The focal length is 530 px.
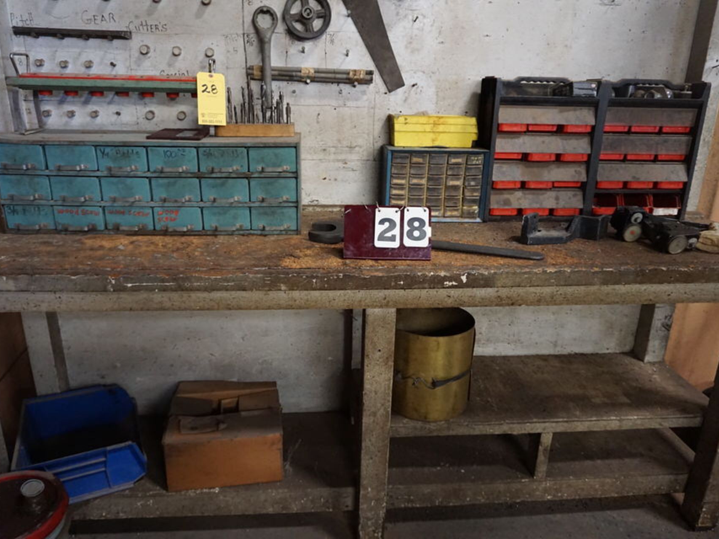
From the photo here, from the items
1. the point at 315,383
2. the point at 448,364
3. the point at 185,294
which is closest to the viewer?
the point at 185,294

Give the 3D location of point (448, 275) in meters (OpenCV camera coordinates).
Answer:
(0.22, 0.02, 1.34)

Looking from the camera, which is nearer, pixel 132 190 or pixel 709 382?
pixel 132 190

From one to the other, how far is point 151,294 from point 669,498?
192 cm

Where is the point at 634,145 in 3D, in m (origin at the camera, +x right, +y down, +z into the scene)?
(0.94, -0.42, 1.81)

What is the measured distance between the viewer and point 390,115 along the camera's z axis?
6.09 ft

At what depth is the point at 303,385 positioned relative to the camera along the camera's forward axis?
2120 mm

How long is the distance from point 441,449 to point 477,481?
0.64 feet

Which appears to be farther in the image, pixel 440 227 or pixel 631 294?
pixel 440 227

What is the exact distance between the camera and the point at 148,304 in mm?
1312

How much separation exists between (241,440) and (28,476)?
1.94 feet

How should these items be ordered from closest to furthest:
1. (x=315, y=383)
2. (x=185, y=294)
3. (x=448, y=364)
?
(x=185, y=294) < (x=448, y=364) < (x=315, y=383)

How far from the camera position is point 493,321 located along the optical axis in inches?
84.1

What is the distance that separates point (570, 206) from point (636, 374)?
2.38 feet

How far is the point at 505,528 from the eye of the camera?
1.79 meters

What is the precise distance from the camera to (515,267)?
4.51 feet

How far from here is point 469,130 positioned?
1.81 metres

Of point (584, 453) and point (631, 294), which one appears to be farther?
point (584, 453)

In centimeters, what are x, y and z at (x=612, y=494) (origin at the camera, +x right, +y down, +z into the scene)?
(83, 74, 173)

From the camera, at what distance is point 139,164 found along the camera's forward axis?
4.97 ft

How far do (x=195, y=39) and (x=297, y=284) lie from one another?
0.98 meters

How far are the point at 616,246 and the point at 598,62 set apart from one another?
748mm

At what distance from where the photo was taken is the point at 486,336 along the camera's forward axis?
2160mm
